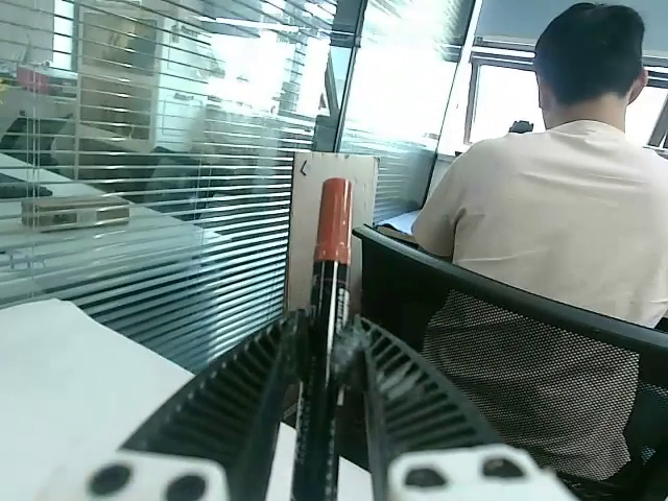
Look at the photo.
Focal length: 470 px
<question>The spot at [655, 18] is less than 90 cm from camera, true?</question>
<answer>No.</answer>
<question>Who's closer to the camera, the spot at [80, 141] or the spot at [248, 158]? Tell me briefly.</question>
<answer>The nearer one is the spot at [80, 141].</answer>
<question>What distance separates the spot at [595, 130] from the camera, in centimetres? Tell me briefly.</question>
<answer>Estimated at 75 cm.</answer>
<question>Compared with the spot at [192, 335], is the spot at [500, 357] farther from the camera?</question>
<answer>No.</answer>
